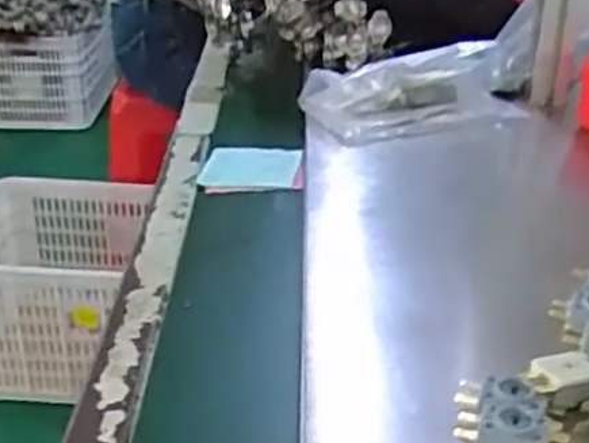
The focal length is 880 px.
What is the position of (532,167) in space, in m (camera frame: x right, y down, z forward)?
(0.273, -0.062, 1.009)

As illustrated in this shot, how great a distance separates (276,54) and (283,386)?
2.213 feet

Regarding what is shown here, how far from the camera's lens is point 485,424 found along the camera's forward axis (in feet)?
1.581

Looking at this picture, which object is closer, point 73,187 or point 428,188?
point 428,188

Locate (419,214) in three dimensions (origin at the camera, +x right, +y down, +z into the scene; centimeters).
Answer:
(13.5, -0.7, 95.4)

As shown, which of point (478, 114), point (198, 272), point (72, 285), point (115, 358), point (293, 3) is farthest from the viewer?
point (72, 285)

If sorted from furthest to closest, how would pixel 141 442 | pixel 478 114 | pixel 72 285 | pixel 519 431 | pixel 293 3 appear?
pixel 72 285 → pixel 293 3 → pixel 478 114 → pixel 141 442 → pixel 519 431

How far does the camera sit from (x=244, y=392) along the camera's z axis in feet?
1.815

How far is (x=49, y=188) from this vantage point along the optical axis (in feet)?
6.503

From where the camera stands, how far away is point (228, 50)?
1.187m

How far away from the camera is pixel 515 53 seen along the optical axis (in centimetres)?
104.7

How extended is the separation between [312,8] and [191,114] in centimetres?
21.1

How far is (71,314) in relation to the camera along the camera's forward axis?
1.699 metres

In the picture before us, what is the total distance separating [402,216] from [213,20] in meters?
0.423

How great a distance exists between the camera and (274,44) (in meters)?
1.133

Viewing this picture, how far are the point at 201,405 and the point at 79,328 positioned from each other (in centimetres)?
120.9

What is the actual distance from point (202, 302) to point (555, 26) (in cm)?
55.6

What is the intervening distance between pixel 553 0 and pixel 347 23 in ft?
0.816

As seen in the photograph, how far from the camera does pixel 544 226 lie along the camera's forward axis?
968 millimetres

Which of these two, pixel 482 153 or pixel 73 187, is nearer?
pixel 482 153

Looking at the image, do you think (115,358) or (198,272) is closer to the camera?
(115,358)

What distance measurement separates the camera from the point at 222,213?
80.0cm

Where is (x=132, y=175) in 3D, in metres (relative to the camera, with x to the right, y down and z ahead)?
(-0.382, -0.108, 2.071)
